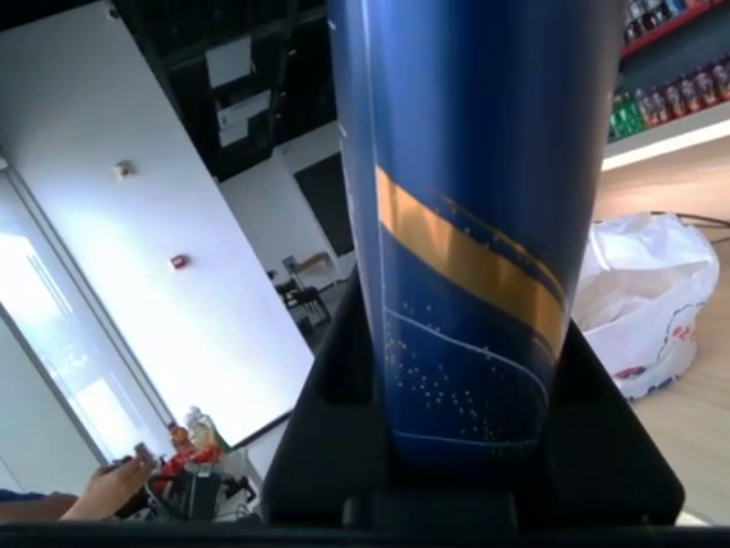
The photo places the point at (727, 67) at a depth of 1.74 m.
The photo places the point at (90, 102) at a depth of 3.26 m.
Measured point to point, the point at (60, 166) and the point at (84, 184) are 0.17 m apart.
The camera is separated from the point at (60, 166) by 3.24 m.
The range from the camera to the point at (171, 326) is 3.38 m.
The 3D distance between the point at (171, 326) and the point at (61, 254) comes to 0.79 m.
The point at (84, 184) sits 3.27 m from the camera.
